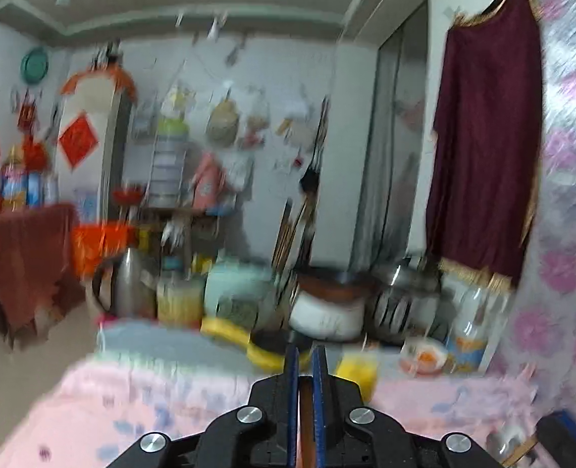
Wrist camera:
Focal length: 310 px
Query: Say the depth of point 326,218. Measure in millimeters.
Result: Roughly 2260 millimeters from the viewpoint.
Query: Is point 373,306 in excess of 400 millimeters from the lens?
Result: yes
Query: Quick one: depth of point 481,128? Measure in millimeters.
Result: Close to 811 millimeters.
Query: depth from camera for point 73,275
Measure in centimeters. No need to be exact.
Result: Roughly 169 centimeters.
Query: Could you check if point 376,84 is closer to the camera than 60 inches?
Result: no
